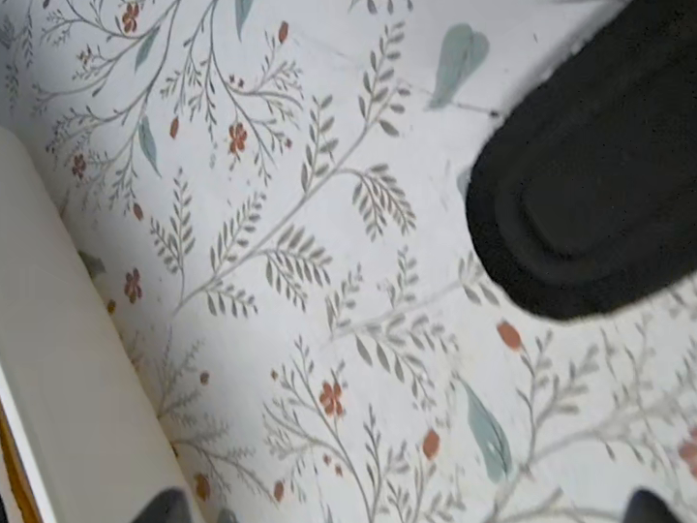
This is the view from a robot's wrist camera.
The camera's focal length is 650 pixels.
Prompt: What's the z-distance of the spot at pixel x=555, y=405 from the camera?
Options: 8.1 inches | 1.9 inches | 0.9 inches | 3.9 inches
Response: 8.1 inches

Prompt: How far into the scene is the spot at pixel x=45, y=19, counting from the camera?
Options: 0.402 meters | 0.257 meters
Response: 0.402 meters

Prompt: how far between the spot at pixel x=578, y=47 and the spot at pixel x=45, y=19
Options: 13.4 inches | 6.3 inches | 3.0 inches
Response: 13.4 inches

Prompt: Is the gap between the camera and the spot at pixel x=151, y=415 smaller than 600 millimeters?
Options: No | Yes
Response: Yes

